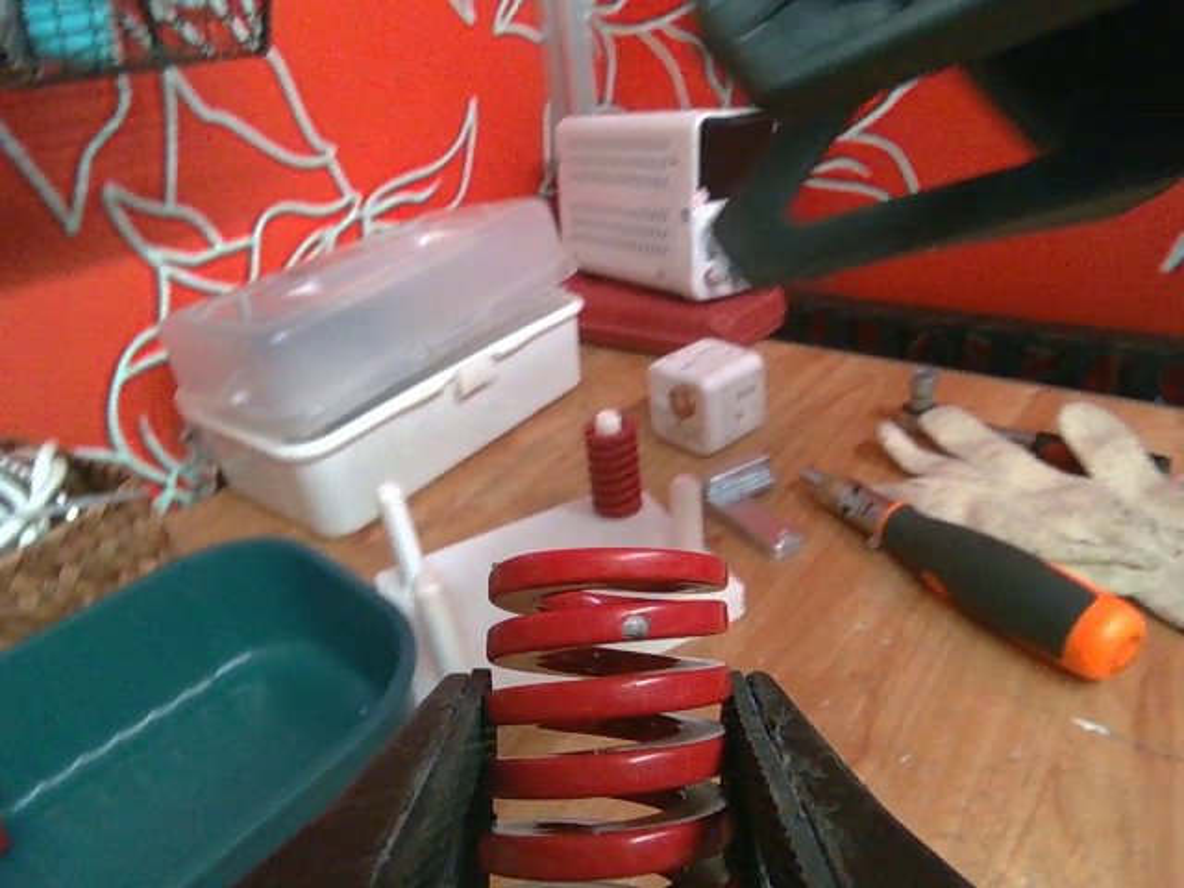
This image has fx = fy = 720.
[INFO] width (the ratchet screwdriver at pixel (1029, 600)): 0.035 metres.
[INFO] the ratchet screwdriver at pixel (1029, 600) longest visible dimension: 0.185 metres.
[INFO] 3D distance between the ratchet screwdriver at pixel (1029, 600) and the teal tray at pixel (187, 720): 0.376 metres.
